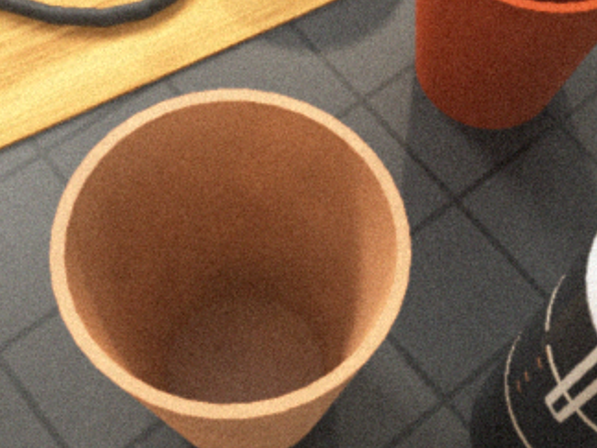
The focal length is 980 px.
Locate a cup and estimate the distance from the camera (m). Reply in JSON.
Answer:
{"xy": [231, 264], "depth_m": 0.300}

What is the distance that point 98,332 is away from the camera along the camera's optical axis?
0.23 m

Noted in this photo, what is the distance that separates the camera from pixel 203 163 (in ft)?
0.83

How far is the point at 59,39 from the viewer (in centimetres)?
36.2

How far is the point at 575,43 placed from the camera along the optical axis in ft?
0.96

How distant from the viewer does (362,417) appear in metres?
0.31

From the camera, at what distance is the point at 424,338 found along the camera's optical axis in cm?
32.0

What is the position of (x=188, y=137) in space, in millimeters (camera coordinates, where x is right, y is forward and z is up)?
(-27, 241, 21)

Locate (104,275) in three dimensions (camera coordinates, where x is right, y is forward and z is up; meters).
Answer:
(-0.048, 0.245, -0.013)

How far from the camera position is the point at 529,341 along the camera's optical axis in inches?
9.20

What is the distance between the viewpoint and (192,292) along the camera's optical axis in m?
0.30
